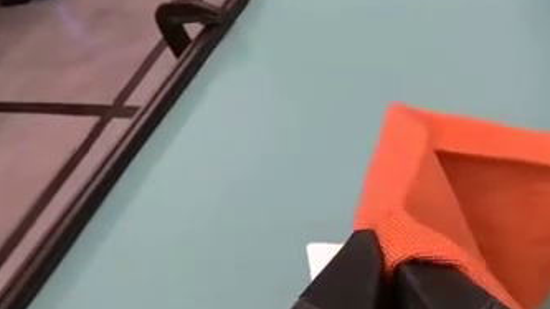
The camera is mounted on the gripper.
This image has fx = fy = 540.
Depth-wise, how much farther is the surface at (312, 73) than the surface at (326, 296)? A rough figure will do.
464 millimetres
Depth-wise, how much farther is the surface at (80, 61) than the surface at (534, 5)? A rough figure will do.
2104 millimetres
Depth-wise, how much farther is the surface at (227, 17) than the surface at (119, 281)? A rough figure will do.
204 millimetres
Estimate the distance from the camera to the surface at (156, 263). A rough figure will do.
447 millimetres
How far off is the surface at (534, 5) from the surface at (312, 73)? A rough figure will do.
224 millimetres
Measure the surface at (80, 61) to the surface at (227, 17), straight line. A rough figure will do.
2134 millimetres
